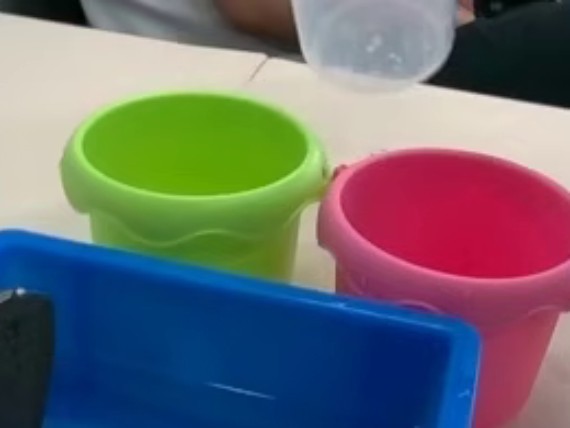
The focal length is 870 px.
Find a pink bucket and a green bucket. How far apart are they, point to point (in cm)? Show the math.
Pink bucket: at (452, 231), depth ≈ 40.4 cm
Green bucket: at (218, 163), depth ≈ 43.8 cm
Difference in the image plane ≈ 11.9 cm
Depth difference = 43.8 - 40.4 = 3.4 cm
Straight-line distance = √(difference in the image plane² + depth difference²) = √(11.9² + 3.4²) = 12.4 cm
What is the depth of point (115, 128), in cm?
41.2
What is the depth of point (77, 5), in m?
1.055
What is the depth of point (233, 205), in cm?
34.9
